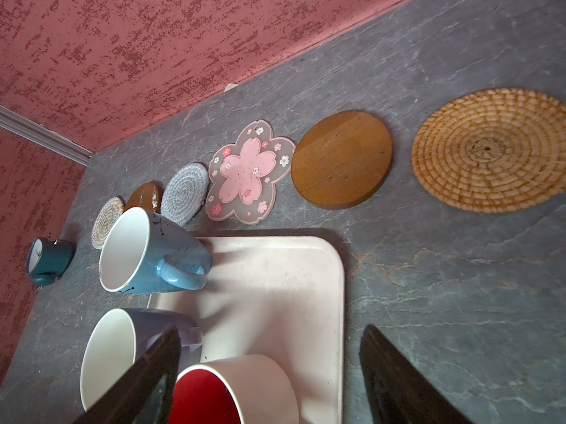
From the middle of the image, which direction, left or right, should a sideways sweep go so that it meets the grey spiral coaster at (187, 187) on its way to the border?

left

Would a gripper starting at the left edge of the image have less or more risk of hitting the wicker disc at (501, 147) than one at the right edge?

less

